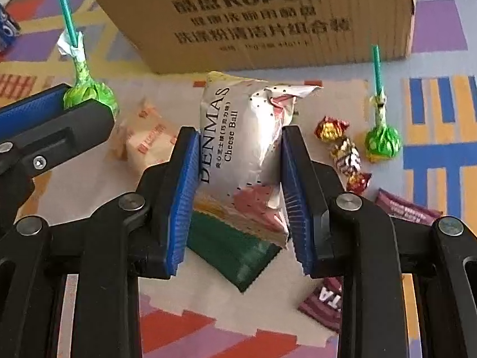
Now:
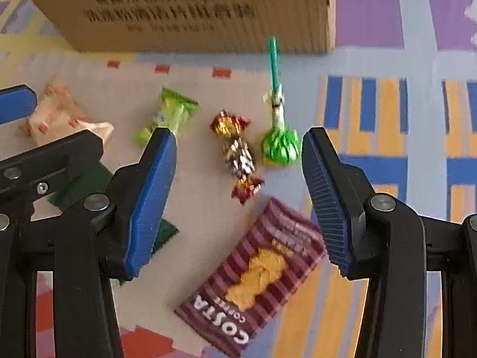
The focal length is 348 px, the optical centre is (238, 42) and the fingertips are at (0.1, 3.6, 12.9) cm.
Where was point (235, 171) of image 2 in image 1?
[346, 169]
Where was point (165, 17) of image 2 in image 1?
[263, 35]
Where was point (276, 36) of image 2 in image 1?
[376, 46]
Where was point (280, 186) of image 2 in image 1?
[384, 178]
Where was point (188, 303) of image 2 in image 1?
[313, 297]
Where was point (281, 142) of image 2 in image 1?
[385, 138]
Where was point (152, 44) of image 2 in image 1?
[243, 62]
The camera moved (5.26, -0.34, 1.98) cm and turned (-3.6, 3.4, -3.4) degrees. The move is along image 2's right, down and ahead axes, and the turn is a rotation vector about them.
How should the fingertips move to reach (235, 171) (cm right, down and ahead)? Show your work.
Match in image 1: (346, 169)
Lens distortion: too large to triangulate
Estimated depth: about 18.7 cm
Right of the camera: about -0.2 cm
Down from the camera: about 7.3 cm
From the fingertips = (right, down, depth) - fingertips = (-0.2, 7.3, 18.7) - (0.1, 3.6, 12.9) = (-0.3, 3.7, 5.8) cm
Between the fingers? no
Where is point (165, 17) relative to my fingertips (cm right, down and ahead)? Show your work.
Match in image 1: (263, 35)
Lens distortion: small
With the camera's turn undone = (263, 35) rotated by (3.6, -3.4, 3.4) degrees = (243, 14)
Shift in x = 243 - 165 = 78 px
Pixels from centre = 243 - 238 = 5 px
Depth = (focal length * move right - pixels from centre * move ahead) / shift = (348 * 5.26 - 5 * 1.98) / 78 = (1830.48 - 9.9) / 78 = 1820.58 / 78 = 23.3 cm
Right of the camera = (x - centre x) * depth / focal length = (165 - 238) * 23.3 / 348 = -4.9 cm
Down from the camera = (y - centre y) * depth / focal length = (17 - 42) * 23.3 / 348 = -1.7 cm
From the fingertips = (right, down, depth) - fingertips = (-4.9, -1.7, 23.3) - (0.1, 3.6, 12.9) = (-5.0, -5.3, 10.4) cm
Between the fingers? no
